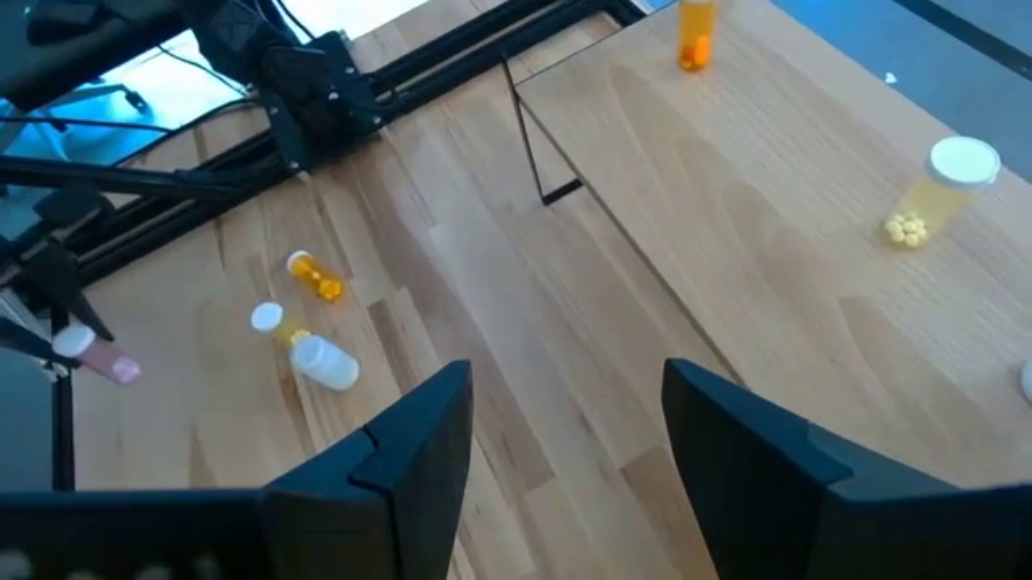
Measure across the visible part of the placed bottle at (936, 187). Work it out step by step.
Actual size ≈ 6.3 cm
Edges: (886, 235), (985, 143)
Size in the image = √((985 - 886)² + (235 - 143)²) = 135 px
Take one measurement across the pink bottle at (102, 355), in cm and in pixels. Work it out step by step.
Actual size ≈ 6.6 cm
Edges: (59, 334), (141, 375)
Size in the image = √((141 - 59)² + (375 - 334)²) = 92 px
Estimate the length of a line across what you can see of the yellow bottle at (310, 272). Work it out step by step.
Actual size ≈ 6.7 cm
Edges: (290, 255), (339, 297)
Size in the image = √((339 - 290)² + (297 - 255)²) = 65 px
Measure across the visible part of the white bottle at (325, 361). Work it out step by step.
Actual size ≈ 3.2 cm
Edges: (314, 379), (335, 346)
Size in the image = √((335 - 314)² + (379 - 346)²) = 39 px
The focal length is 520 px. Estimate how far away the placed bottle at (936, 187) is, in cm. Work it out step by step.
Depth = focal length × actual size / size in the image = 520 × 6.3 / 135 = 24.3 cm
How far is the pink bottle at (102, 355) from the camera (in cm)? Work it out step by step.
Depth = focal length × actual size / size in the image = 520 × 6.6 / 92 = 37.3 cm
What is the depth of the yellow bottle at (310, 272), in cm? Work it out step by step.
Depth = focal length × actual size / size in the image = 520 × 6.7 / 65 = 53.6 cm
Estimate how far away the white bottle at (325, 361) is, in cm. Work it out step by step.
Depth = focal length × actual size / size in the image = 520 × 3.2 / 39 = 42.7 cm
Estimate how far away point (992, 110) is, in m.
1.435
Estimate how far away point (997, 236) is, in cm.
27.8
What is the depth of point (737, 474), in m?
0.076
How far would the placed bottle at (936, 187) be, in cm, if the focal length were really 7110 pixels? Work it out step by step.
Depth = focal length × actual size / size in the image = 7110 × 6.3 / 135 = 331.8 cm
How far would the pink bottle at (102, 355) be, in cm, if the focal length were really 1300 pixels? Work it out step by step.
Depth = focal length × actual size / size in the image = 1300 × 6.6 / 92 = 93.3 cm
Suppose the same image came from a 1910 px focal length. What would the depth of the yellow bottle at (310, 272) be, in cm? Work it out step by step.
Depth = focal length × actual size / size in the image = 1910 × 6.7 / 65 = 196.9 cm
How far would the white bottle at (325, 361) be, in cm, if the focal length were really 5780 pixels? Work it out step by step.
Depth = focal length × actual size / size in the image = 5780 × 3.2 / 39 = 474.3 cm
